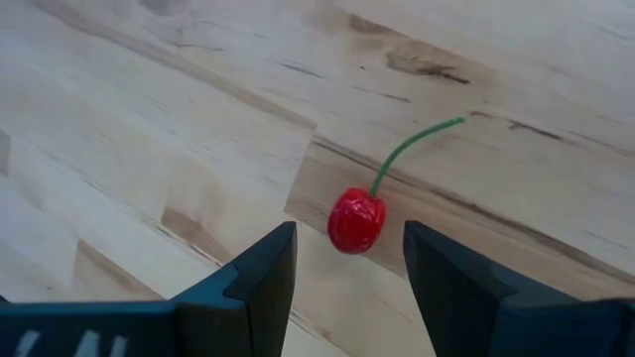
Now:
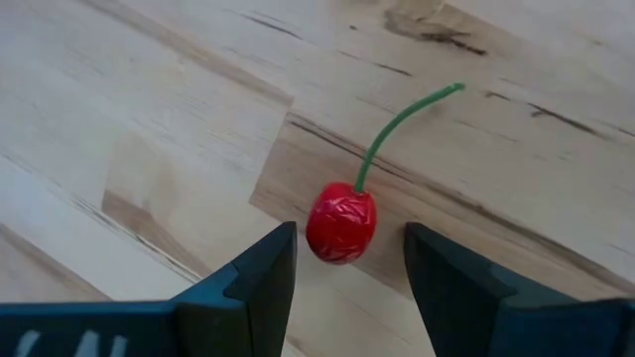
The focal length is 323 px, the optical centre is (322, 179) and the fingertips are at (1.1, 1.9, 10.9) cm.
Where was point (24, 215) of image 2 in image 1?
[98, 231]
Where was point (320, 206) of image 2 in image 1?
[339, 207]
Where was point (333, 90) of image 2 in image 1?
[350, 117]
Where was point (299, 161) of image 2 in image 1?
[323, 174]
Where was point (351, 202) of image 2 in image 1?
[365, 204]
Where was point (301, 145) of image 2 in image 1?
[324, 161]
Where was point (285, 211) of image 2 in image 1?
[313, 216]
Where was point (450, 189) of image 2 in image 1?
[448, 191]
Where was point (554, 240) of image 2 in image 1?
[542, 232]
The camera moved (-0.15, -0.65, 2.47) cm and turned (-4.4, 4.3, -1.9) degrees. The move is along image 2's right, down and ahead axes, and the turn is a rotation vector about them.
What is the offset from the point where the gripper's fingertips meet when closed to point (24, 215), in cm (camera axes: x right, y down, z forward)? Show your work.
Match in image 1: (98, 231)
Lens distortion: small
Corrected for the turn = (98, 231) rotated by (4.4, -4.3, 1.9) degrees = (61, 200)
Shift in x = 61 - 24 = 37 px
Pixels from centre = 61 - 322 = -261 px
Depth = (focal length · move right - pixels from centre · move ahead) / shift = (323 · (-0.15) - (-261) · 2.47) / 37 = (-48.45 - (-644.67)) / 37 = 596.22 / 37 = 16.1 cm
Right of the camera ≈ -15.1 cm
Down from the camera ≈ 1.8 cm
Offset = (right, down, depth) - fingertips = (-15.1, 1.8, 16.1) - (1.1, 1.9, 10.9) = (-16.2, -0.1, 5.2) cm
Between the fingers? no
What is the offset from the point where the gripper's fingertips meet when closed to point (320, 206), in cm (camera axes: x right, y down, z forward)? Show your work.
Match in image 1: (339, 207)
Lens distortion: small
Corrected for the turn = (339, 207) rotated by (4.4, -4.3, 1.9) degrees = (314, 182)
Shift in y = 182 - 206 = -24 px
Pixels from centre = 182 - 179 = 3 px
Depth = (focal length · move down - pixels from centre · move ahead) / shift = (323 · (-0.65) - 3 · 2.47) / (-24) = (-209.95 - 7.41) / (-24) = -217.36 / (-24) = 9.1 cm
Right of the camera = (x - centre x) · depth / focal length = (320 - 322) · 9.1 / 323 = -0.1 cm
Down from the camera = (y - centre y) · depth / focal length = (206 - 179) · 9.1 / 323 = 0.8 cm
Offset = (right, down, depth) - fingertips = (-0.1, 0.8, 9.1) - (1.1, 1.9, 10.9) = (-1.2, -1.1, -1.8) cm
Between the fingers? maybe
